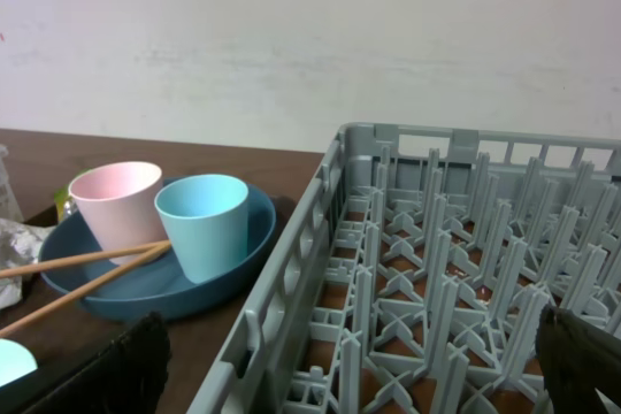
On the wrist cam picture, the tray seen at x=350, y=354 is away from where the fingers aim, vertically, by 7.5 cm down.
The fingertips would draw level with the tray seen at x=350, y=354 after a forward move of 6.8 cm.
